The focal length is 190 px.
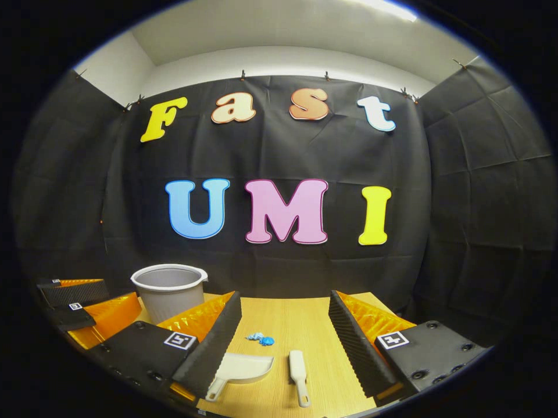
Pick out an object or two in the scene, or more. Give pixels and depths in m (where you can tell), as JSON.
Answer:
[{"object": "table", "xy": [310, 316], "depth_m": 0.592}, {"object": "broom", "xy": [297, 368]}]

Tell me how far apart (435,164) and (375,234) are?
23.49 inches

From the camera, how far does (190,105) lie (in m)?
0.793

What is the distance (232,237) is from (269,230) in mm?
165

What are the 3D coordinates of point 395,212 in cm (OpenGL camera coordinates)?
(56.9, -1.4, -78.1)

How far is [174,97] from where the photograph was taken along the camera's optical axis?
79.7cm

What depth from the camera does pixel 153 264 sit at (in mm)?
769

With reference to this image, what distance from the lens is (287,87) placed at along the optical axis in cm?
80.3

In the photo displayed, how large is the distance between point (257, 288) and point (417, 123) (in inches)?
54.35

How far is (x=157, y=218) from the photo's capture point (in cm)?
77.6

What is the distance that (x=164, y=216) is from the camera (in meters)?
0.776

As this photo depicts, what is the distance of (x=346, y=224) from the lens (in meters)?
0.774

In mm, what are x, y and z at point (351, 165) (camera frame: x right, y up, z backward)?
(330, 230, -785)

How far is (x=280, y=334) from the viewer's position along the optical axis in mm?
473

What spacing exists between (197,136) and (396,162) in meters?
1.009
